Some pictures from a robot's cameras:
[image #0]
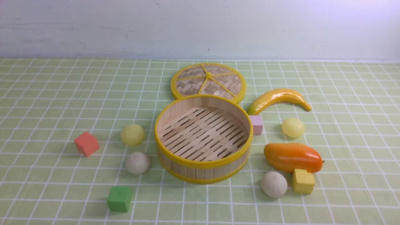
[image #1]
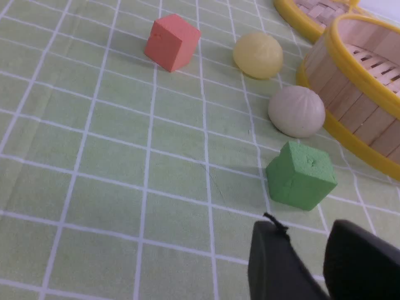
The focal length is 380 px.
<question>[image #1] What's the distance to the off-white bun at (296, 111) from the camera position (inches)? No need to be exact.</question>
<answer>13</answer>
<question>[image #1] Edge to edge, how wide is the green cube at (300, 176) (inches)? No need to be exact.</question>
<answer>2</answer>
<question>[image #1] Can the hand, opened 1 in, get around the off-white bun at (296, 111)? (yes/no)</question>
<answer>no</answer>
